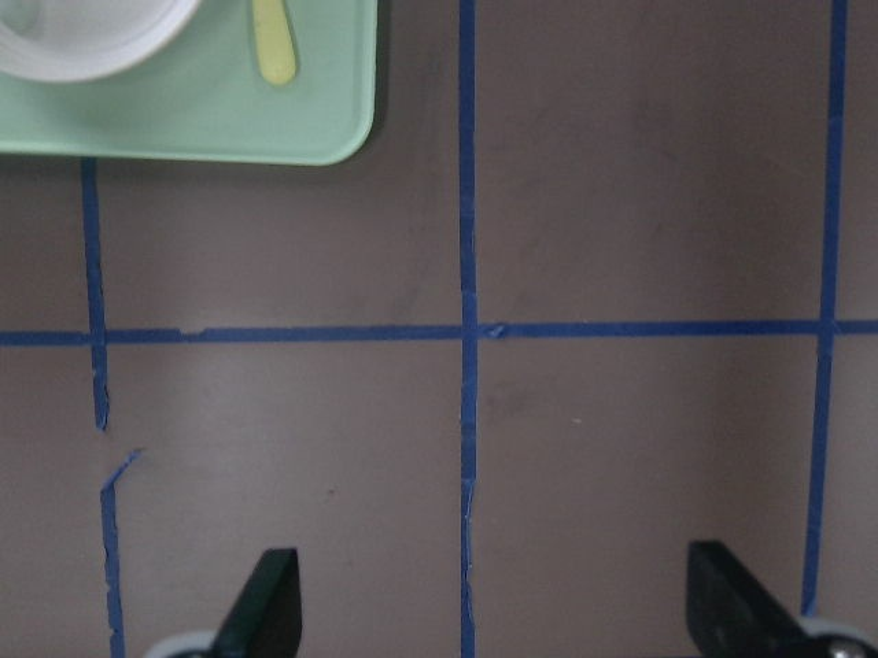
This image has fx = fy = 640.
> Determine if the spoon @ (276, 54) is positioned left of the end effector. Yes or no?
Yes
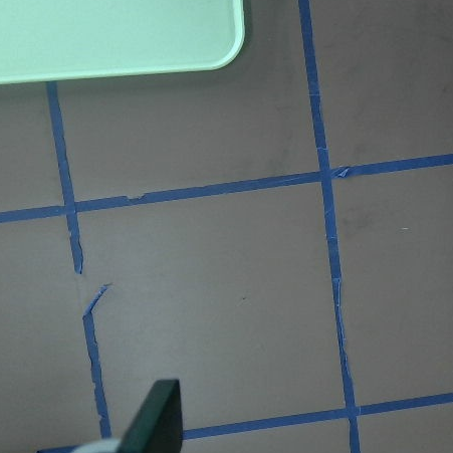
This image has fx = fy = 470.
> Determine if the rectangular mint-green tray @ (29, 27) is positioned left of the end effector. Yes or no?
Yes
